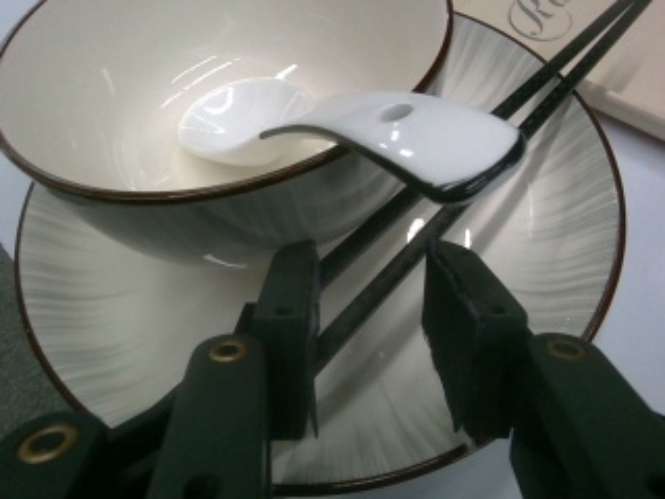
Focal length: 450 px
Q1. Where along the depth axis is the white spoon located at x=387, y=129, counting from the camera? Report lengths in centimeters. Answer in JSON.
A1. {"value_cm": 7.3}

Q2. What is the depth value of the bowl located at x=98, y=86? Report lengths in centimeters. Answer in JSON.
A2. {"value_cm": 13.8}

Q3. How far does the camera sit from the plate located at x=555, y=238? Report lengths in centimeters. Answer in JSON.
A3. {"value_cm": 13.7}

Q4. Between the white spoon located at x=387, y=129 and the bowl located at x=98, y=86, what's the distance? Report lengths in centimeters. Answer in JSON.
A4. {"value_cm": 10.8}

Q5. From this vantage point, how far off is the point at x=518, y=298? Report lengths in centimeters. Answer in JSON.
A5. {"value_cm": 13.3}

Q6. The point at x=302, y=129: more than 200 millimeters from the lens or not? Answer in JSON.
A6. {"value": false}

